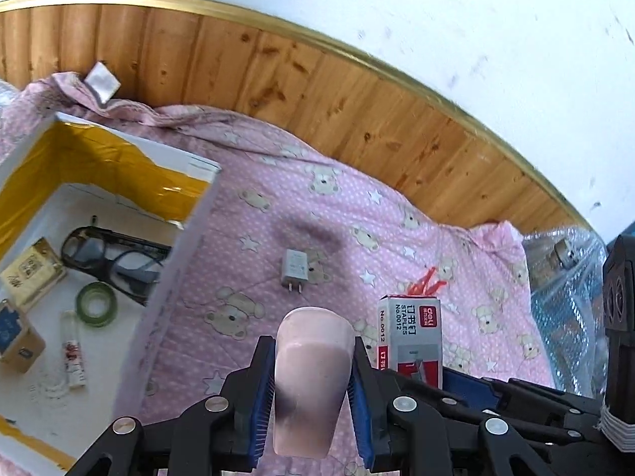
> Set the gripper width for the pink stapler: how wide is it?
2.4 cm
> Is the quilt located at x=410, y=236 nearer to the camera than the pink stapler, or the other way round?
The pink stapler
